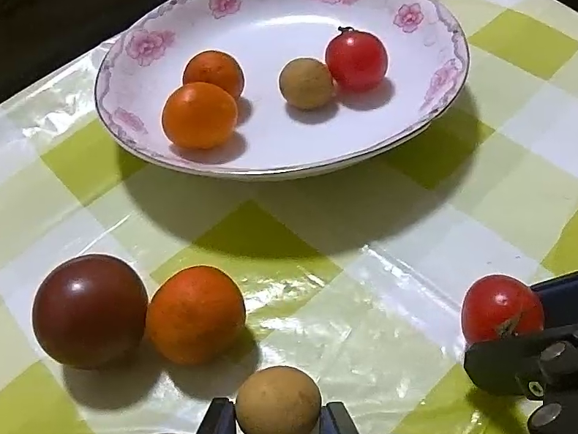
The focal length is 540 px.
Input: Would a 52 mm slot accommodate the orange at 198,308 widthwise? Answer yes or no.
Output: yes
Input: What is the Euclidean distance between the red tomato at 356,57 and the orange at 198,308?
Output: 145 mm
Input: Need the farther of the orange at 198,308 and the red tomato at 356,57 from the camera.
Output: the red tomato
